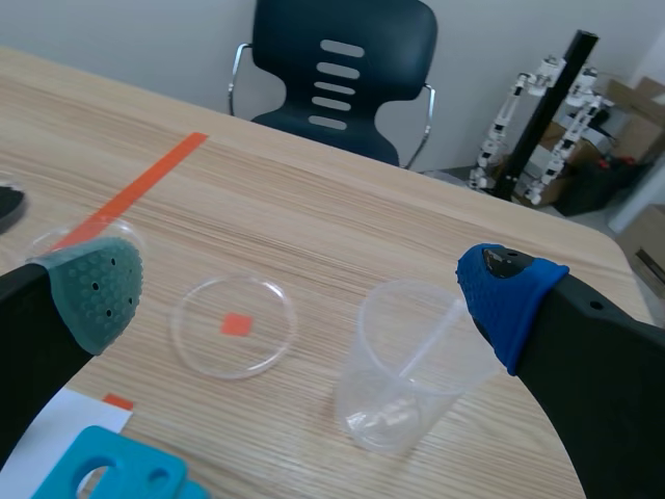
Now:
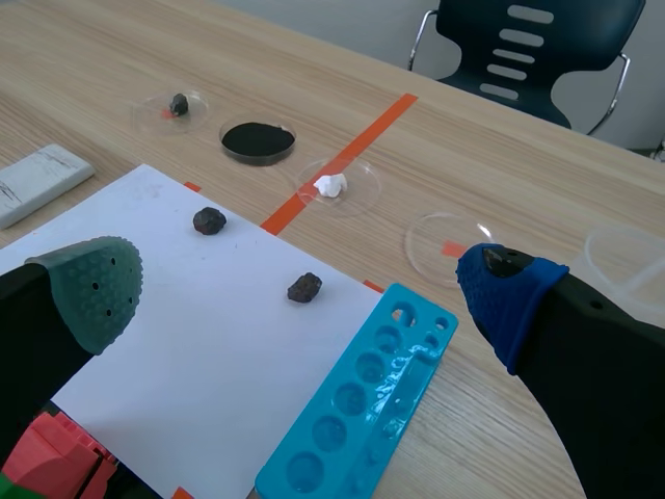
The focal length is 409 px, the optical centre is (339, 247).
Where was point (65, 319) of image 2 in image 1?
on the gripper
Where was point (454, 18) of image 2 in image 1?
[270, 51]
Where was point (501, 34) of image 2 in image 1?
[318, 68]
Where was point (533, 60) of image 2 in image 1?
[354, 92]
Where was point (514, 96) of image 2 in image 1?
[343, 126]
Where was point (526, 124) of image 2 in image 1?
[329, 158]
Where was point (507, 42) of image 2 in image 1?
[326, 74]
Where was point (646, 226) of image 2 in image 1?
[452, 257]
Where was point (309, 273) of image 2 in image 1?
out of view
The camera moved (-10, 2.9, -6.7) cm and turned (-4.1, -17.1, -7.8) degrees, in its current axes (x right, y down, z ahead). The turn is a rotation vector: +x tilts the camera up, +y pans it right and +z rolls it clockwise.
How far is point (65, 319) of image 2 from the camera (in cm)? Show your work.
Match in image 1: it moves with the camera, so can't triangulate
Depth ≈ 8.6 cm
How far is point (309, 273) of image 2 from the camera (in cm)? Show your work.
Match in image 1: out of view, so can't triangulate
Depth ≈ 34.4 cm
